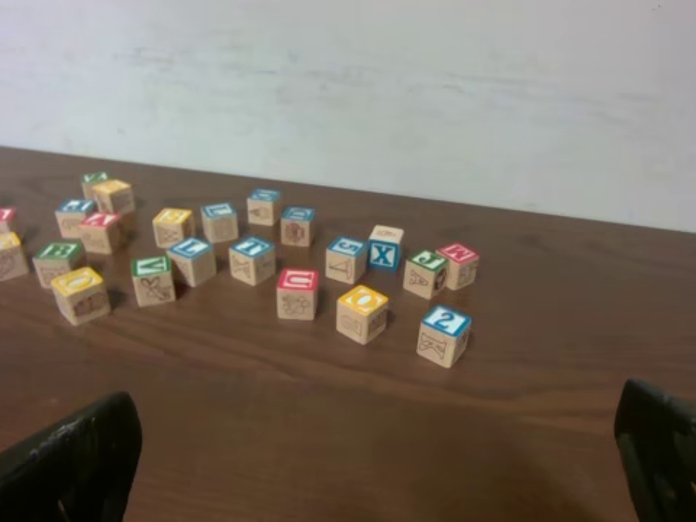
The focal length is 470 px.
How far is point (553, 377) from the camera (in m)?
0.350
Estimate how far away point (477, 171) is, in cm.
59.4
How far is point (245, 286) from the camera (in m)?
0.424
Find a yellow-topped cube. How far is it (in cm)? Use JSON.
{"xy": [361, 303], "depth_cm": 36.3}
